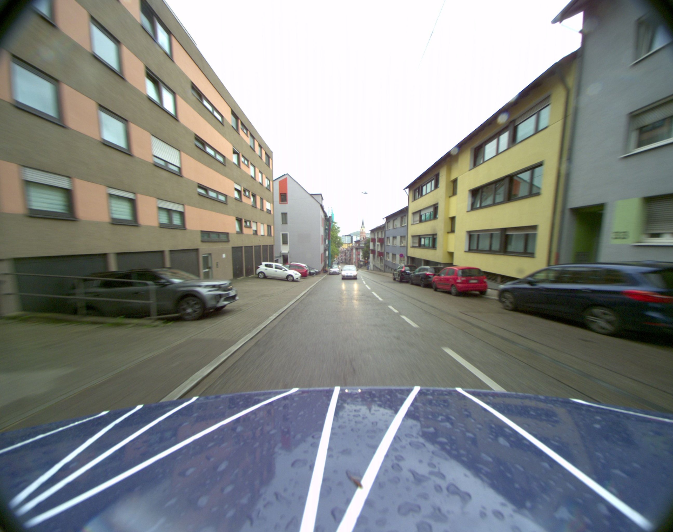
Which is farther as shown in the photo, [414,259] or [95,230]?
[414,259]

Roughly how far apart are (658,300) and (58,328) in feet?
41.6

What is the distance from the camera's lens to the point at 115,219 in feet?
28.5

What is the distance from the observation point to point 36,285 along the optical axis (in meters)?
6.34

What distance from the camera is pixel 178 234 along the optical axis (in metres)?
11.9

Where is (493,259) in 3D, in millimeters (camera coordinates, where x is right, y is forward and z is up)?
(8930, 13591, 528)

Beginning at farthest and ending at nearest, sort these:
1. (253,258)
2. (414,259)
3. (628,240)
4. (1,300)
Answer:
(414,259)
(253,258)
(628,240)
(1,300)

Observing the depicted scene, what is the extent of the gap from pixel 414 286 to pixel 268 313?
11723mm

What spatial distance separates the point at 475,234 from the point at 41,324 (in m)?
20.1

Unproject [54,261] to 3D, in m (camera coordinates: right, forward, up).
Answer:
(-8.11, 6.78, 0.21)

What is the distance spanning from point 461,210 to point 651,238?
35.4 feet

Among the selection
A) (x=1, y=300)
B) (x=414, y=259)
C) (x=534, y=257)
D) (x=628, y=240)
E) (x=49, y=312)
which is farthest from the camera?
(x=414, y=259)

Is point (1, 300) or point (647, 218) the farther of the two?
point (647, 218)

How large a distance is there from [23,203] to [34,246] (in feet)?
3.62

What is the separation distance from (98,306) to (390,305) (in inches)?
346

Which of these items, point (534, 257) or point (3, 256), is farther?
point (534, 257)

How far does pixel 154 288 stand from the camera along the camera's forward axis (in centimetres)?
629

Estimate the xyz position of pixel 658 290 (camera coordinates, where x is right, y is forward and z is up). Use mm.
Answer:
(5995, 4425, -416)

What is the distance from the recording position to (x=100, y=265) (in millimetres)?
8018

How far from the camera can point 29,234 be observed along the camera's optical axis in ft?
20.1

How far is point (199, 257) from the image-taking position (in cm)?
1371

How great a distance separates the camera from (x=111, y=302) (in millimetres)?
6293

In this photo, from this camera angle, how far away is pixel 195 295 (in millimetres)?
6390
